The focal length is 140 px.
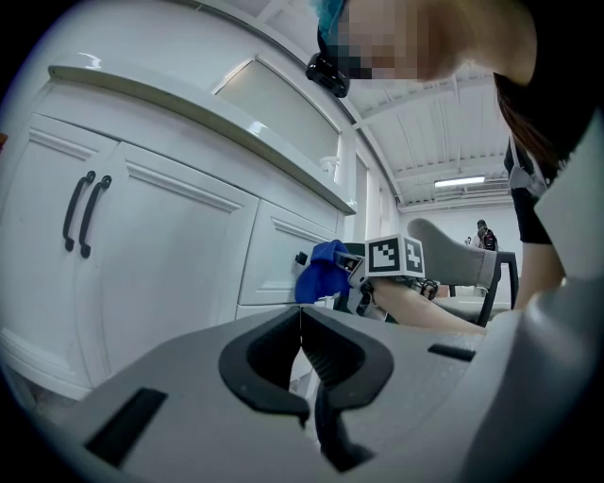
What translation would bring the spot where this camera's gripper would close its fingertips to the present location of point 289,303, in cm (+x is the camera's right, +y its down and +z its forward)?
(-3.0, 10.5, 21.6)

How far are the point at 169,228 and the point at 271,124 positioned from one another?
128.9cm

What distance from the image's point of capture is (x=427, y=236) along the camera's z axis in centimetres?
46.6

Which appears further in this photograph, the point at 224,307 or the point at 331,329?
the point at 224,307

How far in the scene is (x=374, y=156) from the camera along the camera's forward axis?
225.5cm

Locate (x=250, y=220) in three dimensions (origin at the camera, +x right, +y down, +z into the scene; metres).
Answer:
(-0.094, -0.035, 0.270)

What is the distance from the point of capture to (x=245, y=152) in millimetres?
262

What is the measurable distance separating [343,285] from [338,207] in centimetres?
28.1

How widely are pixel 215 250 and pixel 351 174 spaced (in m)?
1.817

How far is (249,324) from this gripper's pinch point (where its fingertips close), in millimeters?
51

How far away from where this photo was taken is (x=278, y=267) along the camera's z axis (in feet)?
1.036

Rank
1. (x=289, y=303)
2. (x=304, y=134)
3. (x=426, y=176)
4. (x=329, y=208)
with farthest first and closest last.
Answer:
(x=426, y=176) > (x=304, y=134) > (x=329, y=208) > (x=289, y=303)

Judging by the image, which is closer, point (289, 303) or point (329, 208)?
point (289, 303)

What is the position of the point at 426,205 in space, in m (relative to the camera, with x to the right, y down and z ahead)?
(3.304, -0.853, 2.921)

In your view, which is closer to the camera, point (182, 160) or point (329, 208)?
point (182, 160)

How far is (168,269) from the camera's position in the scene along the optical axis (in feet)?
0.572

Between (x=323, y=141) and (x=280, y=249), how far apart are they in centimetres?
172.8

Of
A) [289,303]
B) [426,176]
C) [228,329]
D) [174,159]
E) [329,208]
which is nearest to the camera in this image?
[228,329]

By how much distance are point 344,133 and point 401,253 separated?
2.271 meters

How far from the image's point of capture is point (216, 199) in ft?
0.744

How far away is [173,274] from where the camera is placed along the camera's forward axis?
179mm

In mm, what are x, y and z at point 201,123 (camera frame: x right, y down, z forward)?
(-181, -215, 191)

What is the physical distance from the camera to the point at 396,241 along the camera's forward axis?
18.5 cm

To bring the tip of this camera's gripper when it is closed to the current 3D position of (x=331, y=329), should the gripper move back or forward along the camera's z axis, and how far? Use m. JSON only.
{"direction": "back", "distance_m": 0.038}

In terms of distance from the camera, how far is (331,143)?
5.390ft

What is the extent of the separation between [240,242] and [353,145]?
7.121 ft

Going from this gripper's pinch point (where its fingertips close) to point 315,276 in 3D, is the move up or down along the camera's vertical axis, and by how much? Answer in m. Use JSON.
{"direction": "down", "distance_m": 0.037}
